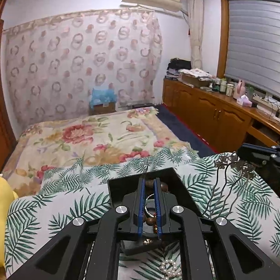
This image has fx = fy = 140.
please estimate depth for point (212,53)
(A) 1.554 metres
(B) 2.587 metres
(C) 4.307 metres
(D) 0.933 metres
A
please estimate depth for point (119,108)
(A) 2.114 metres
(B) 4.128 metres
A
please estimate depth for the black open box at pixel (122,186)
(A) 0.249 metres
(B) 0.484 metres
A
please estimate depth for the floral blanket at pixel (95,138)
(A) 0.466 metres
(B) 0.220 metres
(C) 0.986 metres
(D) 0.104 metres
C
